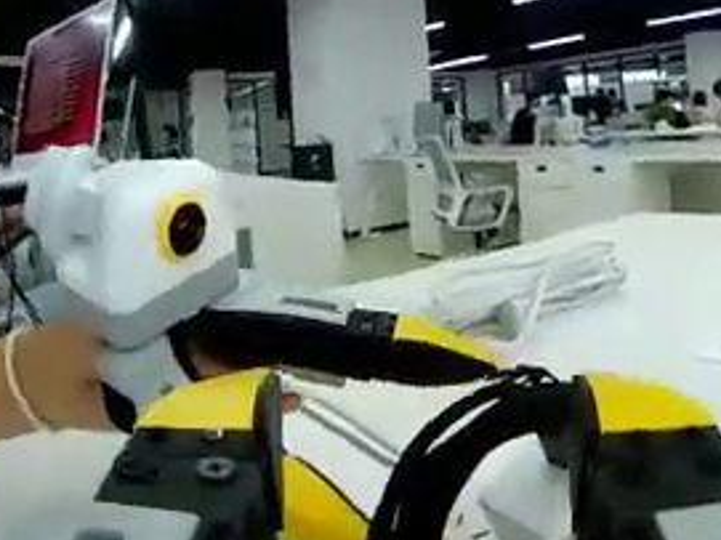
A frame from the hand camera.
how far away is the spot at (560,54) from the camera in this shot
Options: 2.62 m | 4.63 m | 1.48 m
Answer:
4.63 m
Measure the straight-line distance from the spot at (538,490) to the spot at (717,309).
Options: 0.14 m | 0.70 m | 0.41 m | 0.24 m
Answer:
0.41 m
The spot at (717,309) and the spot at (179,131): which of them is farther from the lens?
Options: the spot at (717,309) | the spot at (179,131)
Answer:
the spot at (179,131)
